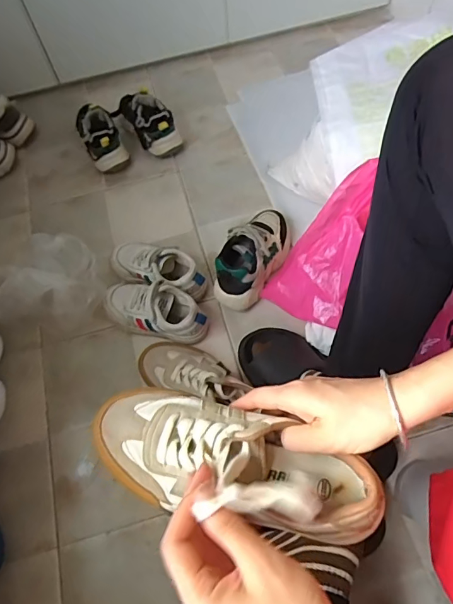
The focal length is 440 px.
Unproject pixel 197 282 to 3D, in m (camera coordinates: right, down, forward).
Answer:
(-0.046, -0.031, 0.699)

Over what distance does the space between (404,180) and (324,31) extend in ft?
2.445

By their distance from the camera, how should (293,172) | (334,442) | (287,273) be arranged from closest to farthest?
(334,442) → (287,273) → (293,172)

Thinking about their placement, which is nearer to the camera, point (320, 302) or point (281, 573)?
point (281, 573)

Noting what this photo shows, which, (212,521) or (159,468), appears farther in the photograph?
(159,468)

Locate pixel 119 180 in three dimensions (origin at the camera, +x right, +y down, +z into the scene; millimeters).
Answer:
(-209, -237, 849)

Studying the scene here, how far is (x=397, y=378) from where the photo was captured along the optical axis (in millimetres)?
294

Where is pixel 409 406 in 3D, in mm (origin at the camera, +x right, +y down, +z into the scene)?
(117, 67, 279)

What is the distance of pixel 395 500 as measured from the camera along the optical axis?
552 mm

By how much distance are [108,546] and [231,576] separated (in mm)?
404

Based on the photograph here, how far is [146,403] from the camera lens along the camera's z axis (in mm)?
362

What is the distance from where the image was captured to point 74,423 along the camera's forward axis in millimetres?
645

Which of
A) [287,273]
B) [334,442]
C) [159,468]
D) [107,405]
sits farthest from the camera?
[287,273]

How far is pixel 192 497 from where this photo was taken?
10.43 inches

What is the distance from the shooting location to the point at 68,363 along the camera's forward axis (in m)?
0.684

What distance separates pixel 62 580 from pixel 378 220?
1.904ft

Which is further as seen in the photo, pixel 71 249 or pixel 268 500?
pixel 71 249

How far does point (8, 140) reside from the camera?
0.884 m

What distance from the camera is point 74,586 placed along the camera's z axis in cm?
55.3

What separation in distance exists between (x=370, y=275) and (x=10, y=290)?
0.495 meters

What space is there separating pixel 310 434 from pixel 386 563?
1.173 feet

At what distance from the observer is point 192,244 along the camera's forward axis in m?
0.781

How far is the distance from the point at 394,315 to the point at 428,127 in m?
0.181
